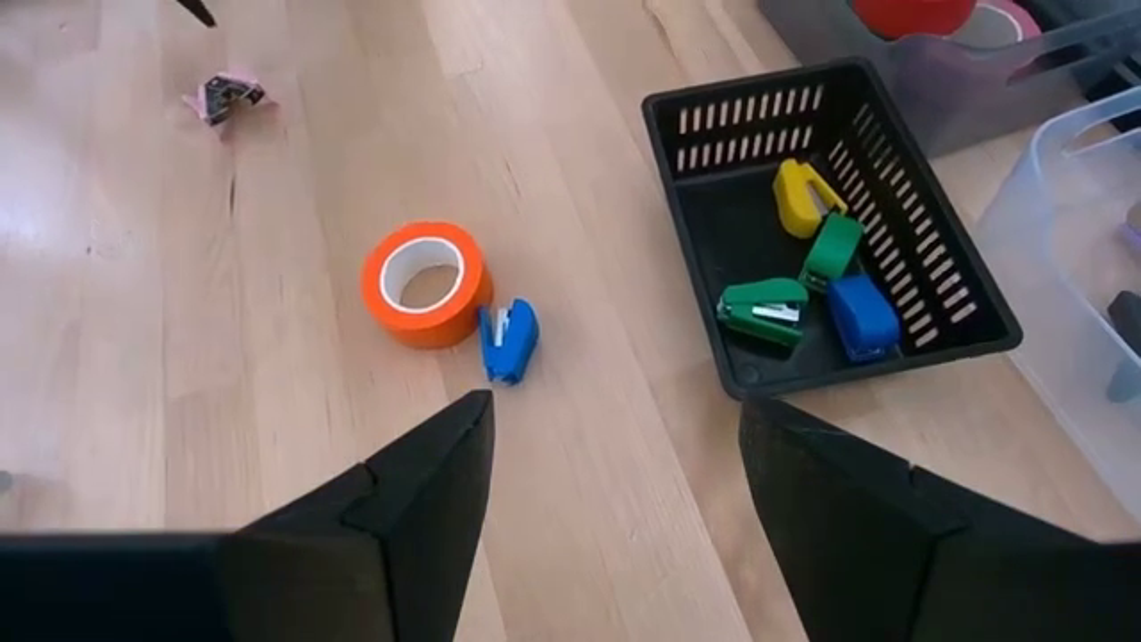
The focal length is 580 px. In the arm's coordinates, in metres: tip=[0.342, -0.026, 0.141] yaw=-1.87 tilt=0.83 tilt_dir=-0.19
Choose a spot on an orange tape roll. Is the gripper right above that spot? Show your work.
Orange tape roll: at (425, 282)
Going straight down, the gripper lands at: (636, 523)
Error right in the image ≈ -0.105 m
Error up in the image ≈ 0.121 m
Image right, in the arm's axes = (cos(yaw), sin(yaw)) = (cos(-1.87), sin(-1.87)) = (-0.295, -0.956)
Image up, in the arm's axes = (-sin(yaw), cos(yaw)) = (0.956, -0.295)
Move = error right * image right + error up * image up = -0.105 * (-0.295, -0.956) + 0.121 * (0.956, -0.295) = (0.147, 0.065) m
Goal = tip + move = (0.342, -0.026) + (0.147, 0.065) = (0.489, 0.039) m
Distance to move = sqrt(0.147^2 + 0.065^2) = 0.161 m
Lined up (within 0.02 m)? 0.161 >= 0.02, so no
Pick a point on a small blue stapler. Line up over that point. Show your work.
Small blue stapler: at (508, 339)
Going straight down, the gripper lands at: (636, 523)
Error right in the image ≈ -0.056 m
Error up in the image ≈ 0.080 m
Image right, in the arm's axes = (cos(yaw), sin(yaw)) = (cos(-1.87), sin(-1.87)) = (-0.295, -0.956)
Image up, in the arm's axes = (-sin(yaw), cos(yaw)) = (0.956, -0.295)
Move = error right * image right + error up * image up = -0.056 * (-0.295, -0.956) + 0.080 * (0.956, -0.295) = (0.093, 0.030) m
Goal = tip + move = (0.342, -0.026) + (0.093, 0.030) = (0.435, 0.004) m
Distance to move = sqrt(0.093^2 + 0.030^2) = 0.098 m
Already lined up (within 0.02 m)? 0.098 >= 0.02, so no
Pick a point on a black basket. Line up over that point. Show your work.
Black basket: at (927, 234)
Going straight down, the gripper lands at: (636, 523)
Error right in the image ≈ 0.129 m
Error up in the image ≈ 0.111 m
Image right, in the arm's axes = (cos(yaw), sin(yaw)) = (cos(-1.87), sin(-1.87)) = (-0.295, -0.956)
Image up, in the arm's axes = (-sin(yaw), cos(yaw)) = (0.956, -0.295)
Move = error right * image right + error up * image up = 0.129 * (-0.295, -0.956) + 0.111 * (0.956, -0.295) = (0.068, -0.156) m
Goal = tip + move = (0.342, -0.026) + (0.068, -0.156) = (0.410, -0.182) m
Distance to move = sqrt(0.068^2 + (-0.156)^2) = 0.170 m
Already lined up (within 0.02 m)? 0.170 >= 0.02, so no
